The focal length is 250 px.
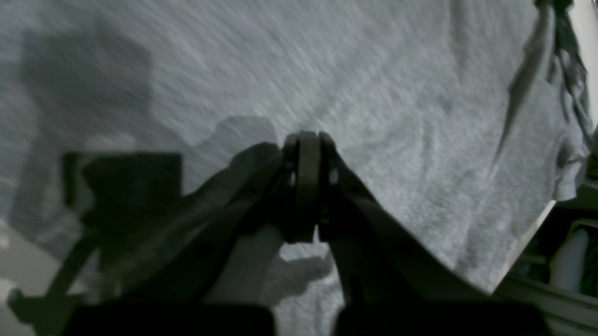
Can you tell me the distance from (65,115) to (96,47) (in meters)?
0.03

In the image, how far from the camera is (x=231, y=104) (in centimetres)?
13.7

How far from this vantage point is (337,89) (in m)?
0.16

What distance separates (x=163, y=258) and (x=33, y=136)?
0.257ft

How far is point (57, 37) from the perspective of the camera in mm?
108

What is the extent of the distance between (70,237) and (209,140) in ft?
0.25

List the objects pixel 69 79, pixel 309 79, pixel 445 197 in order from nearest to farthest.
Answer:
pixel 69 79 → pixel 309 79 → pixel 445 197

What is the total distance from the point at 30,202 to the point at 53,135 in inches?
1.22

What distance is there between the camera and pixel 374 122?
0.590 feet

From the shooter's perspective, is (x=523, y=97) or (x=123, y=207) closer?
(x=123, y=207)

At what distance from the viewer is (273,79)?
5.69 inches

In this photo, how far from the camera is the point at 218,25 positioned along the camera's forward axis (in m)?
0.13

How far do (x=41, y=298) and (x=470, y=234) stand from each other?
0.997 feet

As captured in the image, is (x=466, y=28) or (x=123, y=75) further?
(x=466, y=28)

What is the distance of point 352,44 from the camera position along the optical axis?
0.541 ft

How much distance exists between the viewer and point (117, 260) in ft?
0.40

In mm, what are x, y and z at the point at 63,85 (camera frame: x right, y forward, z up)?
(-106, 111, 38)

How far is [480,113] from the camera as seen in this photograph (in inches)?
8.95

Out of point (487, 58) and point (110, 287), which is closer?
point (110, 287)

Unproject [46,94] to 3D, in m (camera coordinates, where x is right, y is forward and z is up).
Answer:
(-0.113, 0.109, 0.034)

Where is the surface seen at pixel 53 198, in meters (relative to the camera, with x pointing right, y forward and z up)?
(-0.113, 0.112, -0.012)

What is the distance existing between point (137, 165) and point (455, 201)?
0.776 feet

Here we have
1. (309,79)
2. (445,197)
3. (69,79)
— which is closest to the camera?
(69,79)
